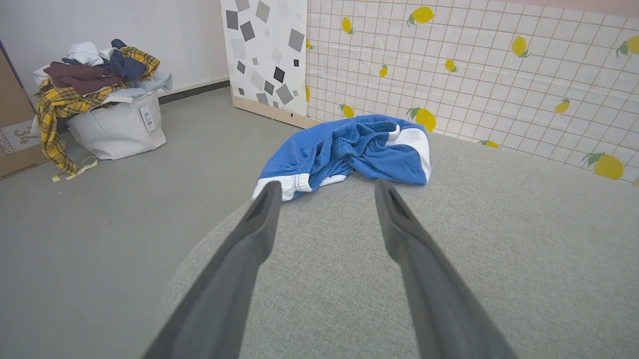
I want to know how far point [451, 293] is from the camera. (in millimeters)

58

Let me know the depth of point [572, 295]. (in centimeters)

19.8

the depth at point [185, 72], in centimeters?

162.7

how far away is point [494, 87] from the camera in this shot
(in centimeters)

78.4

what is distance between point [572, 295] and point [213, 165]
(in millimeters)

1072

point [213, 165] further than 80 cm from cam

Yes

